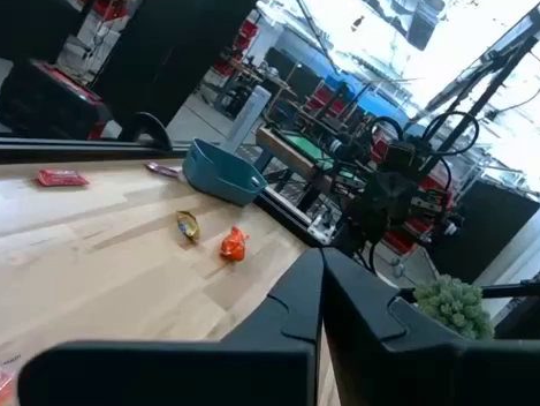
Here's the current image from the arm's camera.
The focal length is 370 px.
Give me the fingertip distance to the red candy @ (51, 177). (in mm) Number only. 406
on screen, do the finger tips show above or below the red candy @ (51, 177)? below
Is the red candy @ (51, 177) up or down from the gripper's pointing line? down
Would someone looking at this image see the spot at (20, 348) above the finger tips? no
